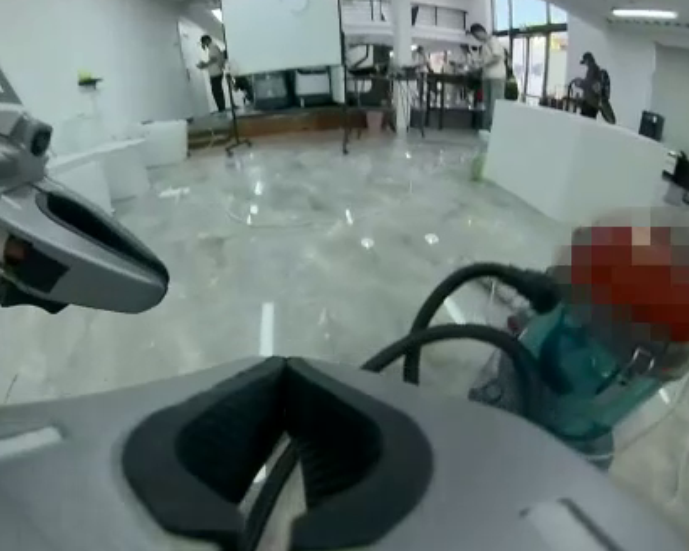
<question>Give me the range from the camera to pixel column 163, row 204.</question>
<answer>About 132.0 cm</answer>
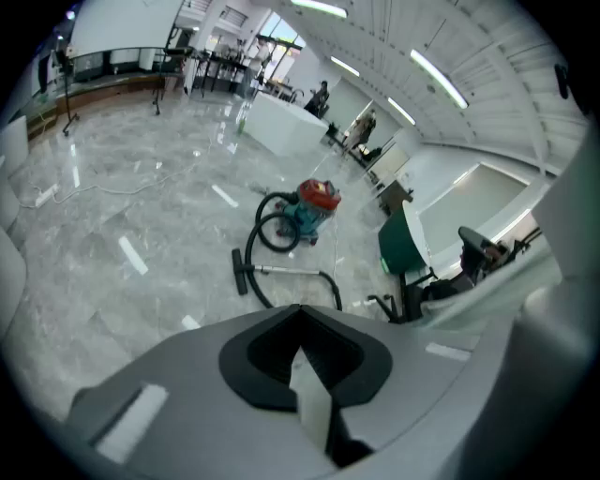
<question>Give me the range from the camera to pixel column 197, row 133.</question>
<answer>About 116.1 cm</answer>
